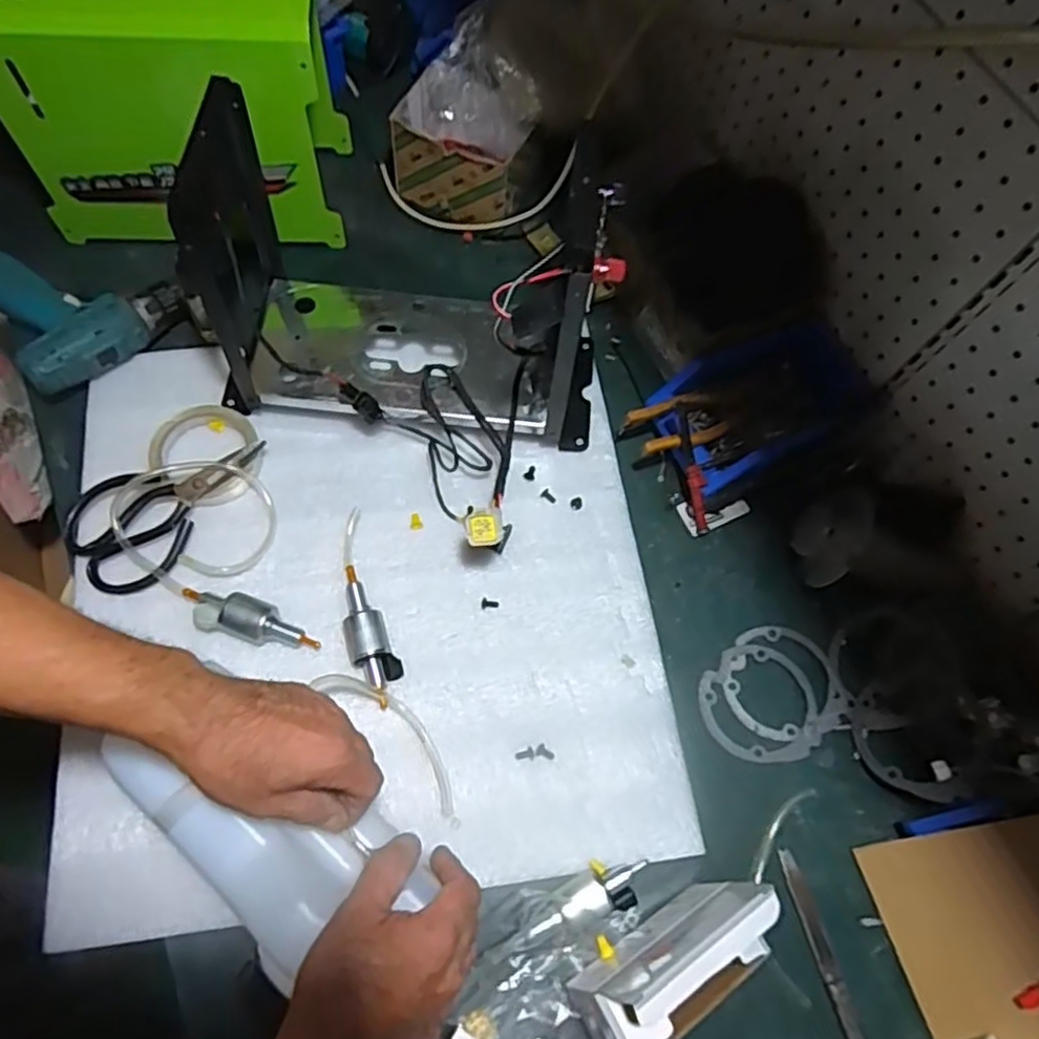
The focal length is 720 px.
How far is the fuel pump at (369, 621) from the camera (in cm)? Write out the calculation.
Endpoints: (347, 565), (394, 682)
Real span ~ 10.8 cm
Span in the image = sqrt((394 - 347)**2 + (682 - 565)**2) = 126 px
Distance from the camera = focal length * real span / span in the image = 720 * 10.8 / 126 = 61.7 cm
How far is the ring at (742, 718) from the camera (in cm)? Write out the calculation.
Endpoints: (698, 706), (821, 706)
Real span ~ 10.7 cm
Span in the image = 821 - 698 = 123 px
Distance from the camera = focal length * real span / span in the image = 720 * 10.7 / 123 = 62.6 cm
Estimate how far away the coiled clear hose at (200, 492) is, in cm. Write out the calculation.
Endpoints: (177, 414), (177, 591)
Real span ~ 15.9 cm
Span in the image = 591 - 414 = 177 px
Distance from the camera = focal length * real span / span in the image = 720 * 15.9 / 177 = 64.7 cm
